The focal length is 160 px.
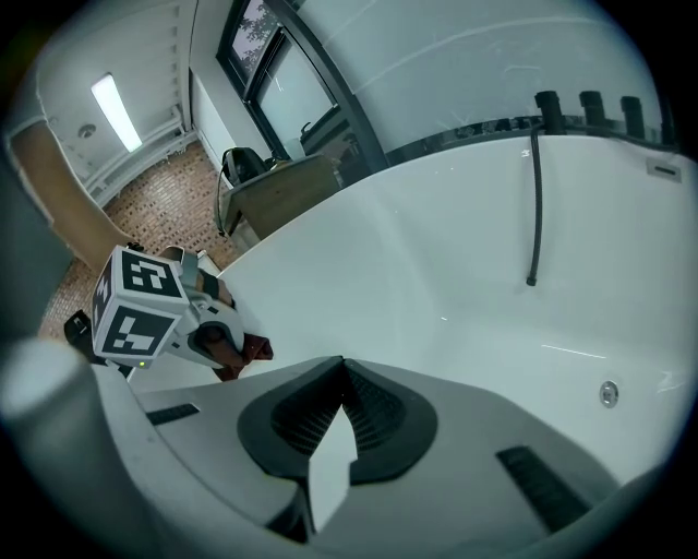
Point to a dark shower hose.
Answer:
(538, 207)

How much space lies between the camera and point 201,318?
15.3 centimetres

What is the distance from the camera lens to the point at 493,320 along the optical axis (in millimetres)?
323

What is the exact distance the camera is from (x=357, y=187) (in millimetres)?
377

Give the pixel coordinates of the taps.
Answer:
(590,108)

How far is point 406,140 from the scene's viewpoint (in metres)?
0.66

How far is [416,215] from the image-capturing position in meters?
0.36

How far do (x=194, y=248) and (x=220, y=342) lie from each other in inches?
111.61

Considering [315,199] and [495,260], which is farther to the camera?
[315,199]

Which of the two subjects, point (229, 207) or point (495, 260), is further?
point (229, 207)

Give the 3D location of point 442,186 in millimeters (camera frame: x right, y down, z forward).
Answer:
(214, -205, 295)

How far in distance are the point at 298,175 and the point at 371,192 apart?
38.1 cm

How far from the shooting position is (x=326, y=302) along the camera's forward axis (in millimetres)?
320

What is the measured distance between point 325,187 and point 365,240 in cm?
47.2

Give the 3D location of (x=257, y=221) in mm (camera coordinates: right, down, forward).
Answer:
(-301, -214, 530)

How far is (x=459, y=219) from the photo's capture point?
303mm

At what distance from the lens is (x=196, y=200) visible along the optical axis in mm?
1877

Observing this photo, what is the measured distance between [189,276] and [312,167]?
67.5 cm

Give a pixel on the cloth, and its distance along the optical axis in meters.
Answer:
(256,347), 0.228 meters

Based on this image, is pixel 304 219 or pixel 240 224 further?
pixel 240 224
